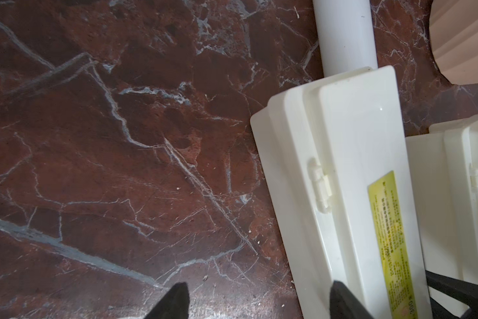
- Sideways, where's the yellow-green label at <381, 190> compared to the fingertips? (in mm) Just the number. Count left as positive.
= -91
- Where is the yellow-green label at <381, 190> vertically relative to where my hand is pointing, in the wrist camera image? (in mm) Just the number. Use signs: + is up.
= 3
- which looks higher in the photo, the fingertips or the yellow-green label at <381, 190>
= the yellow-green label at <381, 190>
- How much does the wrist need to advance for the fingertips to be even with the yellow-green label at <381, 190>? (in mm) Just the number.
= 74
